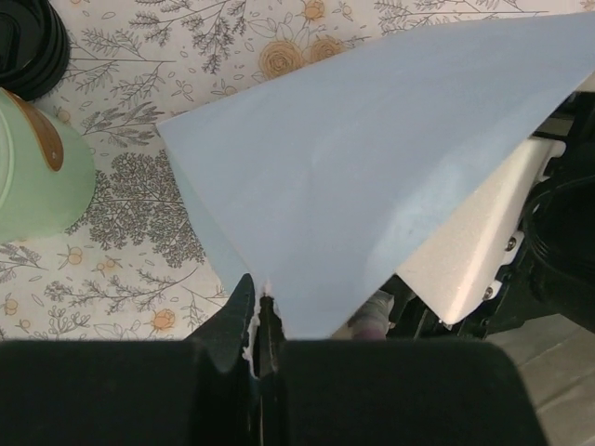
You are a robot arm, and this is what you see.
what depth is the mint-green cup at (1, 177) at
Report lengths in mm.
Roughly 187 millimeters.
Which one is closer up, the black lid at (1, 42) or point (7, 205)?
Point (7, 205).
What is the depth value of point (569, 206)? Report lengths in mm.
Roughly 146 millimeters.
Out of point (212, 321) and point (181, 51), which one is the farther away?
Point (181, 51).
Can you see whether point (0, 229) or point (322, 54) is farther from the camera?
Point (322, 54).
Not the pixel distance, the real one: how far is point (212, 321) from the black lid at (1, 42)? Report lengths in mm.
Roughly 312 millimeters.
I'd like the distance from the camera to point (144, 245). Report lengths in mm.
Roughly 338 millimeters.
